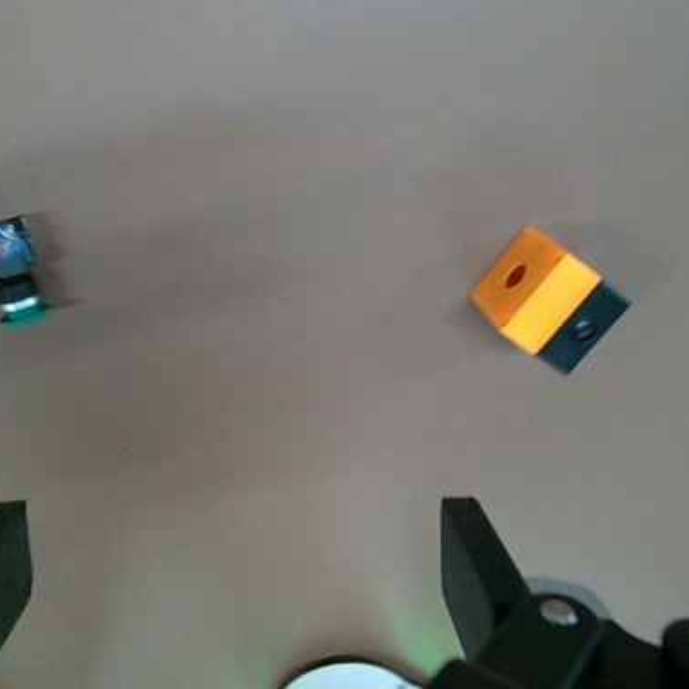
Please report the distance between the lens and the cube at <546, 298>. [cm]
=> That's 48.9 centimetres.
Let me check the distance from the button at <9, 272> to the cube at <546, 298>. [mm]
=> Roughly 385 millimetres.
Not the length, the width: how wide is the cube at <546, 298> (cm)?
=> The cube at <546, 298>: about 9.4 centimetres.
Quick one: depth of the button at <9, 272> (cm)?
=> About 51.2 centimetres from the camera.
